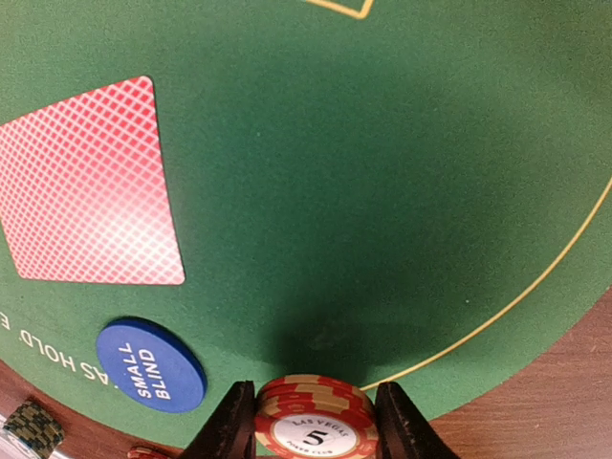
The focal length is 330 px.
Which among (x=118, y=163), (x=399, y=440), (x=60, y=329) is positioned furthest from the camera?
(x=60, y=329)

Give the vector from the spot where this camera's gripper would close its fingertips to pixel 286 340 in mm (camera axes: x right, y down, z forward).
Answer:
(-10, -18, 9)

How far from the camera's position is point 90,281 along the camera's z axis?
0.323 feet

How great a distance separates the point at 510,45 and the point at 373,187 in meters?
0.057

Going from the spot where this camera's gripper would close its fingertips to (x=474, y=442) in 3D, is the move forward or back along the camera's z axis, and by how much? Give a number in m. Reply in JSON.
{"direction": "forward", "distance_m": 0.033}

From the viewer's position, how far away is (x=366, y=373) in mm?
105

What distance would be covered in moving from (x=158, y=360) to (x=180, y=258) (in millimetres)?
45

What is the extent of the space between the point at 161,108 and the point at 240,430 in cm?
8.5

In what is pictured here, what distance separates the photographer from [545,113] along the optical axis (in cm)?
7.2

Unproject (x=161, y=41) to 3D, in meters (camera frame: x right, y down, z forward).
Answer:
(-0.040, -0.050, 0.071)

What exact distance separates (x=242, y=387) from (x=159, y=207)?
56 mm

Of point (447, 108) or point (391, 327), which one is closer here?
point (447, 108)

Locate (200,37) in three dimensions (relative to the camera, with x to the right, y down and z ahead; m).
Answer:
(-0.029, -0.049, 0.071)

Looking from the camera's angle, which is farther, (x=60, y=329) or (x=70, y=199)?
(x=60, y=329)

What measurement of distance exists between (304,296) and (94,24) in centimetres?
10.6

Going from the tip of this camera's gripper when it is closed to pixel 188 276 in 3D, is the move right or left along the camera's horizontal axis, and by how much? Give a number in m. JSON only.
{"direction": "left", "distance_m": 0.039}

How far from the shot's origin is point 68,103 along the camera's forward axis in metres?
0.077

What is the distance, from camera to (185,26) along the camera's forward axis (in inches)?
2.74

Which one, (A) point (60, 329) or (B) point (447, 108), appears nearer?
(B) point (447, 108)

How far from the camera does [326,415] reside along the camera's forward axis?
0.239ft

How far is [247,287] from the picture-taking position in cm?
9.5

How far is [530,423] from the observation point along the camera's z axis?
121 millimetres

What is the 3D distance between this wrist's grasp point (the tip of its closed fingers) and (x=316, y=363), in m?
0.014

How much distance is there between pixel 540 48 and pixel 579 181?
0.141ft

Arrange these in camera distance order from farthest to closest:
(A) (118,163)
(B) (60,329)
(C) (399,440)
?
(B) (60,329), (A) (118,163), (C) (399,440)

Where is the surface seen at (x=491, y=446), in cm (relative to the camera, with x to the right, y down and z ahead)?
(9.7, 11.7, 12.8)

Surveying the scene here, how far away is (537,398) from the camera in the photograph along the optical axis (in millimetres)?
114
